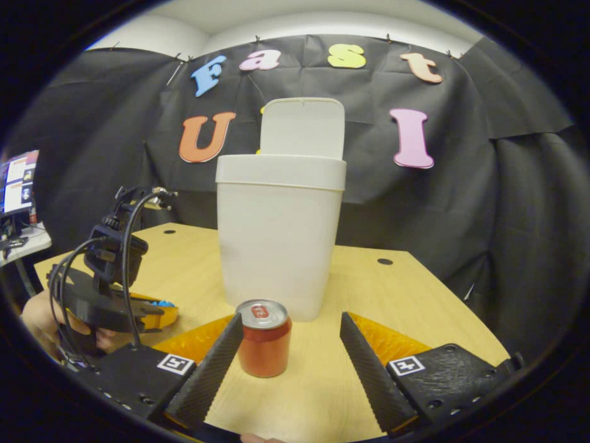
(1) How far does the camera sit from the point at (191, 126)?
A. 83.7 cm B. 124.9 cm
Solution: A. 83.7 cm
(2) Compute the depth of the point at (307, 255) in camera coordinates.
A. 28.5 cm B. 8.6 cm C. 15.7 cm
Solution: A. 28.5 cm
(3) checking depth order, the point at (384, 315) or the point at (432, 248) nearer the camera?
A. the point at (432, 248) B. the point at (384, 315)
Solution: B. the point at (384, 315)
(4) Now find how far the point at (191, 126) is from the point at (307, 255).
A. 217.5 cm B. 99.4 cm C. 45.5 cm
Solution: B. 99.4 cm
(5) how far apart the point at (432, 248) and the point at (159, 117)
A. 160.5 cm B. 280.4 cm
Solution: A. 160.5 cm
